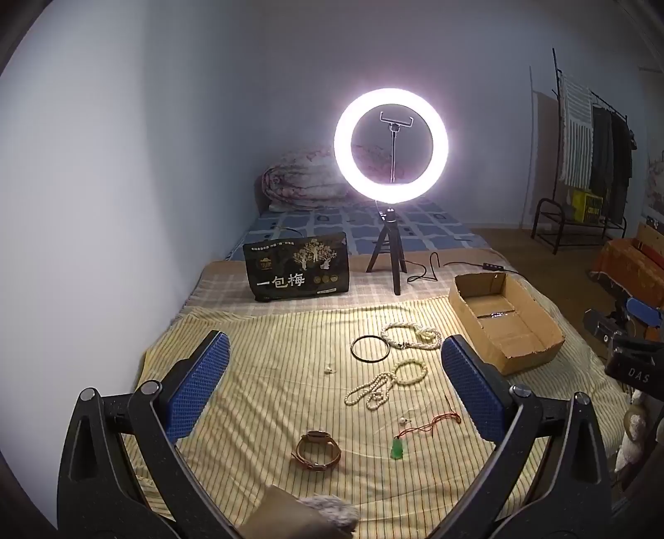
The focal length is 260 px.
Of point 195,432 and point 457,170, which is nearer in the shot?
point 195,432

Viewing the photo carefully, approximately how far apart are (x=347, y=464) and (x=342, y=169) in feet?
1.718

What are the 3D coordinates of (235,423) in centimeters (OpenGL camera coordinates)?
(-14.5, -24.1, -30.9)

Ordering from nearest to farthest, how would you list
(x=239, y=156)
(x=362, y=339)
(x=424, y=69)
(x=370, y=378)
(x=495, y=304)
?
(x=370, y=378) → (x=362, y=339) → (x=495, y=304) → (x=239, y=156) → (x=424, y=69)

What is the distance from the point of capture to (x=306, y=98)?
1463mm

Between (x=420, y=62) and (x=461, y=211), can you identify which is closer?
(x=420, y=62)

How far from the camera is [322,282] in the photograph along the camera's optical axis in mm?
603

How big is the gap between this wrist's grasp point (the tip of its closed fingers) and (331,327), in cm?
39.3

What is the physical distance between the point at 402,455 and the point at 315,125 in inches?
69.44

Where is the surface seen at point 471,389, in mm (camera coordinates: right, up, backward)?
(52, -48, -77)

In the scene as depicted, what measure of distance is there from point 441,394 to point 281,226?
3.180ft

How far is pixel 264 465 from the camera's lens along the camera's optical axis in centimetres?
25.4

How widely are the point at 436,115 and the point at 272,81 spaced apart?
143.8 cm

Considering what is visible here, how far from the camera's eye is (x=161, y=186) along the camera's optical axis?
0.490 meters

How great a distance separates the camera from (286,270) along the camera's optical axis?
584 mm

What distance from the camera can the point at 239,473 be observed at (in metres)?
0.238

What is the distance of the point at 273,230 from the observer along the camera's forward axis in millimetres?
1101

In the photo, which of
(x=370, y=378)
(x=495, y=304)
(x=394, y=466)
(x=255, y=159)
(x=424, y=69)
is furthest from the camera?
(x=424, y=69)

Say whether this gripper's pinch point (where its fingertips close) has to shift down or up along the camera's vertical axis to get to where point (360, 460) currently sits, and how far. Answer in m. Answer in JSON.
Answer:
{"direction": "down", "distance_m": 0.227}

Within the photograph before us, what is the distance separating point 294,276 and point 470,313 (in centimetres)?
38.9

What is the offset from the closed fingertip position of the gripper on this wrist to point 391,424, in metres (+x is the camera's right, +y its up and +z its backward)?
(0.085, -0.200, -0.179)

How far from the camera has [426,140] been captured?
19.76 inches

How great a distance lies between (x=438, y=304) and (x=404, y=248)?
1.182ft

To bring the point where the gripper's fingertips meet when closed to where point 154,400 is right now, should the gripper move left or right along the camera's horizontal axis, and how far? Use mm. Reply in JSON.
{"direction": "left", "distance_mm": 57}

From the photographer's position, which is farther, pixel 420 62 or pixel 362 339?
pixel 420 62

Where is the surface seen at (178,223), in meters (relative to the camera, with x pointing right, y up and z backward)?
(-0.403, 0.102, -0.578)

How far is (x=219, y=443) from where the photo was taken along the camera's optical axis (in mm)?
274
